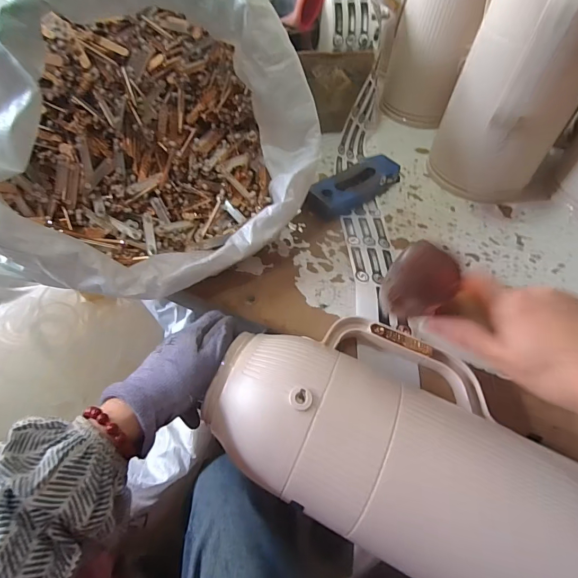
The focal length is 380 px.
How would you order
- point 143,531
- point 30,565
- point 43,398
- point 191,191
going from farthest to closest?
point 143,531, point 43,398, point 191,191, point 30,565

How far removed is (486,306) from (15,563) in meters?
0.328

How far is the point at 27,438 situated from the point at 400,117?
2.194 feet

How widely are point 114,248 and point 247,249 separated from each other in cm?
14.7

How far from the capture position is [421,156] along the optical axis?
587 mm

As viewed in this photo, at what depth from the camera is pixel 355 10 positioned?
510 millimetres

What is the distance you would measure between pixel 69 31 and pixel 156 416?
458mm

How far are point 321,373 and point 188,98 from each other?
15.29 inches

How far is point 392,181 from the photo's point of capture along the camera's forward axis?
1.761 ft

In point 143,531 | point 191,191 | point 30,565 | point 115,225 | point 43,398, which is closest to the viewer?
point 30,565

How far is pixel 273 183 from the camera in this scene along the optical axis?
0.428 metres

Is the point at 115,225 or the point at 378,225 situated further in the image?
the point at 378,225

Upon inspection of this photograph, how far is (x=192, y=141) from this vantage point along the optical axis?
0.456 metres

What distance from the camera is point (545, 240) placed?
497mm

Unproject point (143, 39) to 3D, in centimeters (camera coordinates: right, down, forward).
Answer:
(-19.3, -33.2, 46.6)

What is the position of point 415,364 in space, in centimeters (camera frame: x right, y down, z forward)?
(12.1, 7.1, 38.8)

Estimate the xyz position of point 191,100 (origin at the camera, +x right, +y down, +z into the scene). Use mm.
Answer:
(-129, -249, 476)

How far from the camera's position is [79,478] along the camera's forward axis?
250 mm

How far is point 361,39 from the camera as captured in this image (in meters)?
0.529

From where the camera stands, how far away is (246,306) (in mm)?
412

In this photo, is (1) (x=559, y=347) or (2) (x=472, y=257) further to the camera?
(2) (x=472, y=257)

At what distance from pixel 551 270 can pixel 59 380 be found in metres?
0.666

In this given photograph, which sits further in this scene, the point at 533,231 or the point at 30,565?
the point at 533,231
